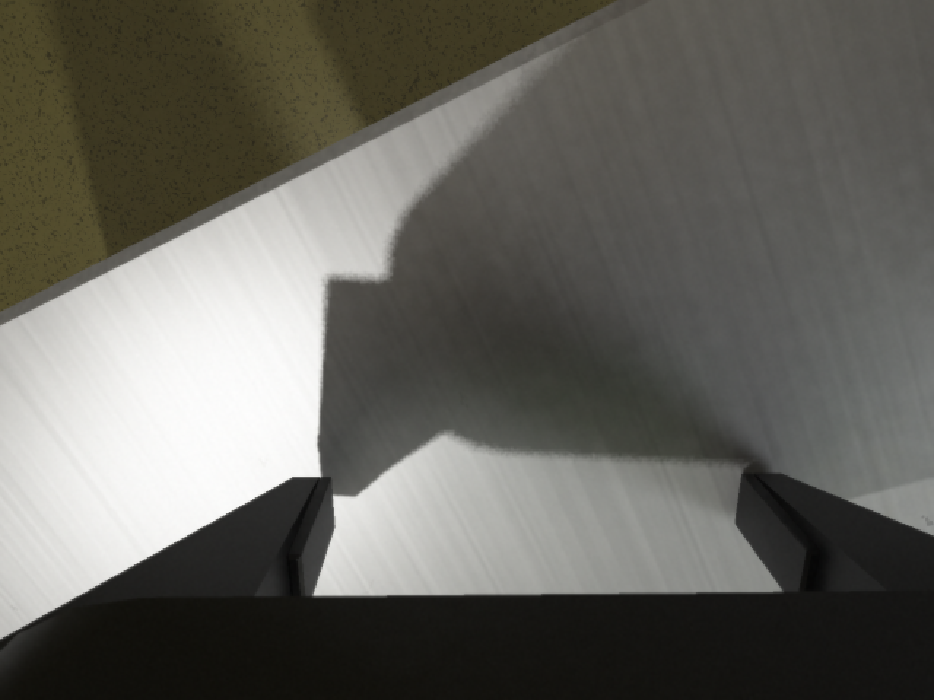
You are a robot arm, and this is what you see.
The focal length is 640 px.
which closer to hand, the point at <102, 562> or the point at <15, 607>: The point at <102, 562>
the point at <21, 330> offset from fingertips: 3 in to the left, then 1 in up, then 0 in forward
